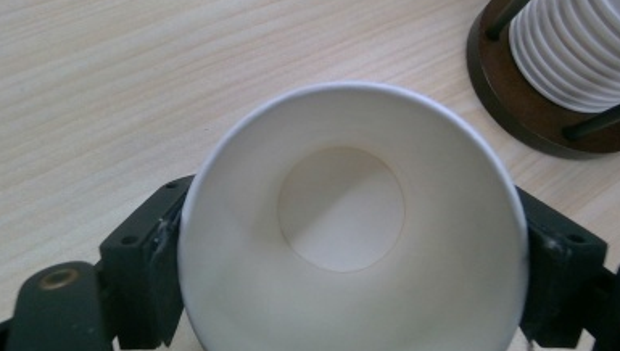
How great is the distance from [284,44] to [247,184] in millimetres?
113

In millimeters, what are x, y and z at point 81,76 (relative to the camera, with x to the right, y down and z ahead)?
(-109, -47, 161)

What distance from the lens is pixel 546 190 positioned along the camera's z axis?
18.0cm

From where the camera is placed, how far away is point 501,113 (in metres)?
0.181

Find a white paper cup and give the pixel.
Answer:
(350,237)

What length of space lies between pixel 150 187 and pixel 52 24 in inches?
3.86

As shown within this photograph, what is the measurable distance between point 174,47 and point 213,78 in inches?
1.02

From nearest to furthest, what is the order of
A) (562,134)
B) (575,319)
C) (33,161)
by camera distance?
(575,319)
(33,161)
(562,134)

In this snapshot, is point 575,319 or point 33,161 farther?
point 33,161

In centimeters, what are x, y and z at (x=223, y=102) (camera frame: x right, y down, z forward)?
(-4.2, -3.6, 16.8)

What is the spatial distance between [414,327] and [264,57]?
0.469ft

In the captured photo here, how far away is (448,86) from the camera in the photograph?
0.619ft

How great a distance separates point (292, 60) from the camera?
180 millimetres

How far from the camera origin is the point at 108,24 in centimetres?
17.1

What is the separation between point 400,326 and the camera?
89 millimetres

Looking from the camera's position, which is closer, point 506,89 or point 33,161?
point 33,161

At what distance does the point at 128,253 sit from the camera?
0.062 metres

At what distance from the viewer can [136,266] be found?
6.3 cm
